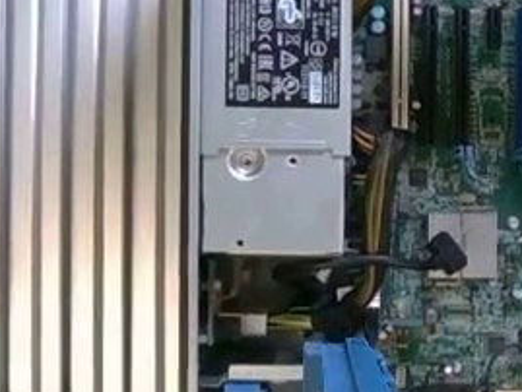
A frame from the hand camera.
Is pixel [4, 206] nearer than 80 centimetres to the camera or not?
Answer:
Yes
Report the depth value at pixel [105, 142]. (Unit: centimetres) Just the number.
Answer:
51.7
Pixel [474, 272] — depth in centimetres? Just the number.
Answer:
47.5
I need the actual distance from pixel [474, 272] to pixel [56, 76], not the on-screen one. (Unit: centimetres) Just the number.
Answer:
30.0
Not the pixel distance, the real one: how far is pixel [111, 335] from pixel [175, 183] in centimetres? Just the number.
Answer:
10.8
Can you tell how far pixel [56, 76] is from the camera in centimetres? Just the number.
Answer:
52.2
